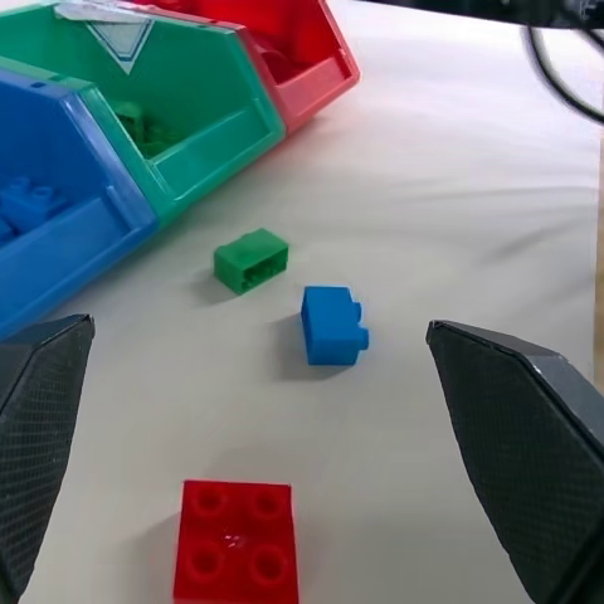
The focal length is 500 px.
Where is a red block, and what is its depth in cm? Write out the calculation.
Location: (238, 556)
Edges: (178, 541), (295, 541)
Apparent size = 295 - 178 = 117 px
Actual size ~ 3.0 cm
Distance from the camera = focal length * actual size / apparent size = 500 * 3.0 / 117 = 12.8 cm
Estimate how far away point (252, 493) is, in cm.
13.7
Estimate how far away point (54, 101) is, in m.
0.20
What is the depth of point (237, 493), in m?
0.14
